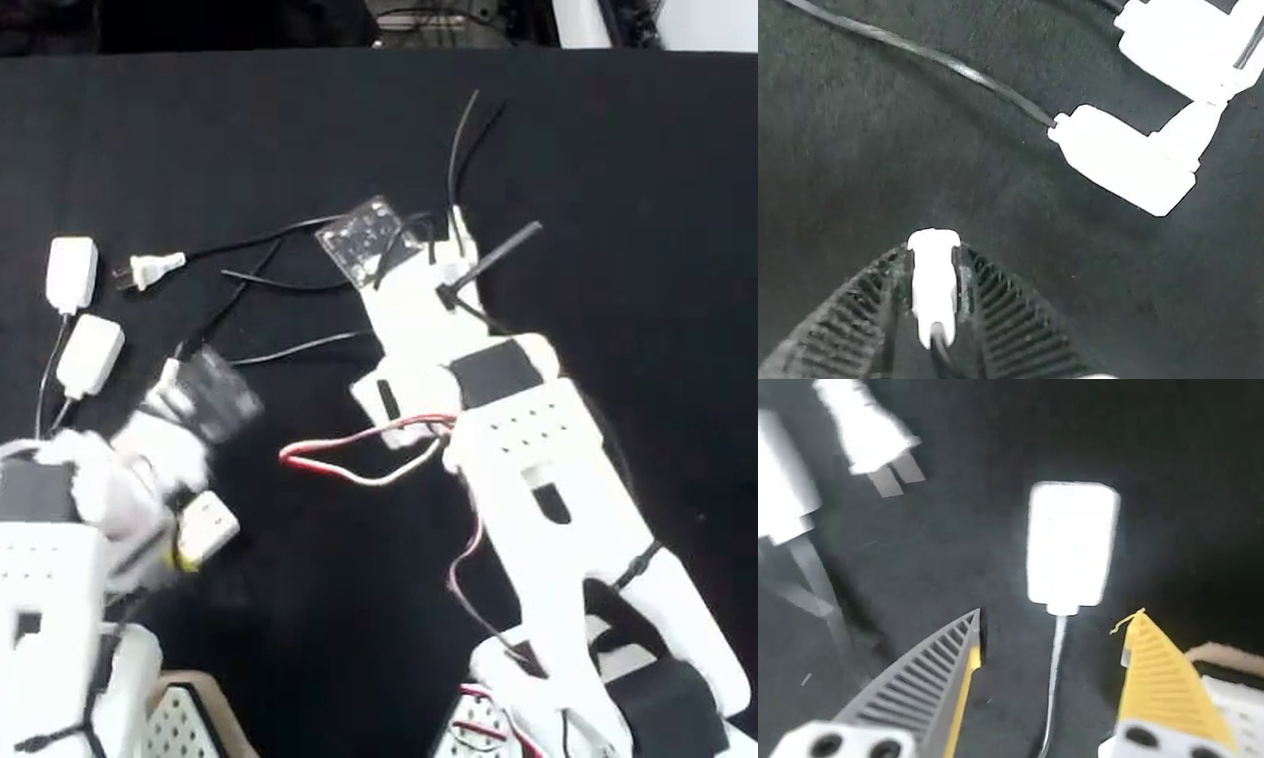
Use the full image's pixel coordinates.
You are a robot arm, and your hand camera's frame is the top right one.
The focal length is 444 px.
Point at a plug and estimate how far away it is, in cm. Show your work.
Location: (933, 298)
Opposite edges: (912, 288), (957, 288)
Size in the image = 957 - 912 = 45 px
True size: about 1.2 cm
Distance = focal length * true size / size in the image = 444 * 1.2 / 45 = 11.8 cm
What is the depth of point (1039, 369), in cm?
8.6
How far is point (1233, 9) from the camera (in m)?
0.192
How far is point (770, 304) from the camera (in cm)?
19.1
